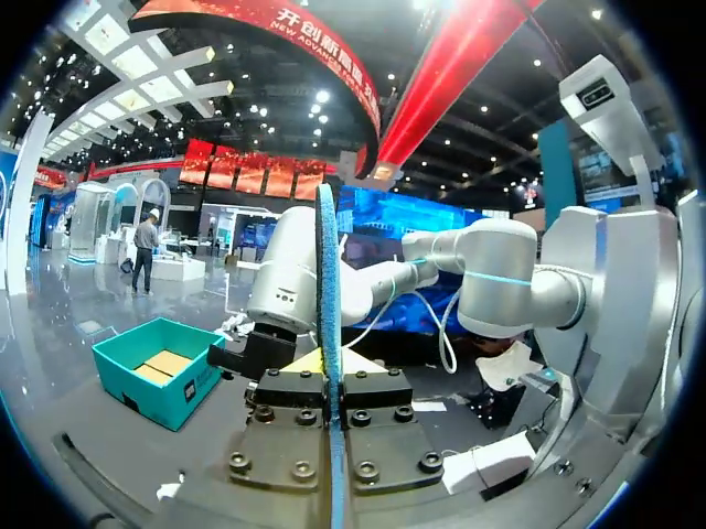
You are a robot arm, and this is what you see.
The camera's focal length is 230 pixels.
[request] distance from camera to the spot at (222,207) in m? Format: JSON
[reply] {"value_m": 6.07}
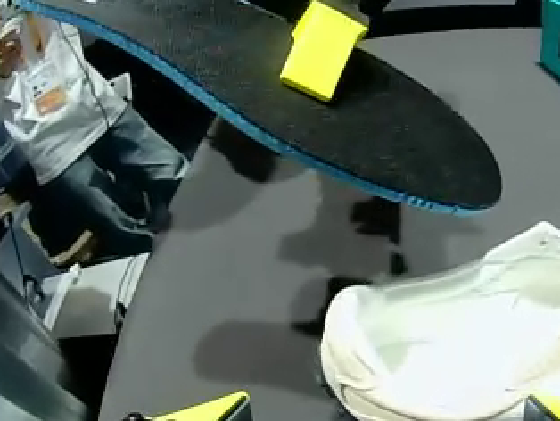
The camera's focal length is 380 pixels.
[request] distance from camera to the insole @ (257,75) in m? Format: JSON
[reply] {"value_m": 0.13}
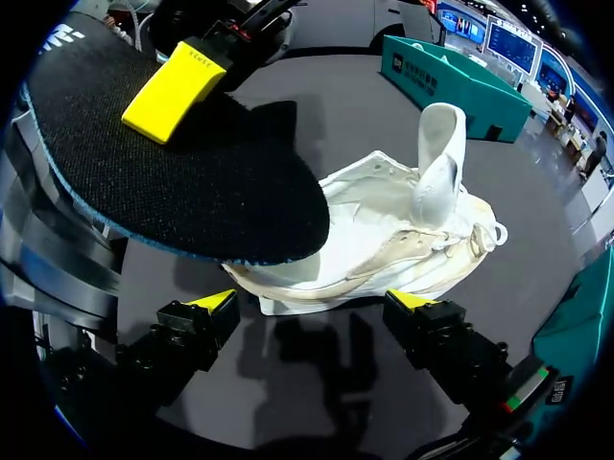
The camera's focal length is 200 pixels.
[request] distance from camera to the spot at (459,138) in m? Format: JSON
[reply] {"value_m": 0.07}
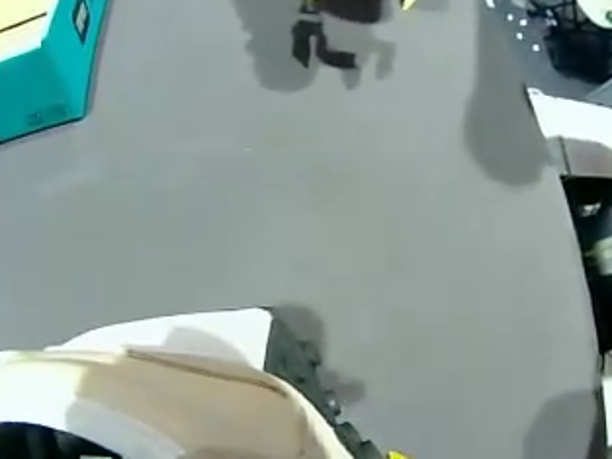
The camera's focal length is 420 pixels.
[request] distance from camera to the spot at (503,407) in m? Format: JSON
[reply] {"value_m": 0.40}
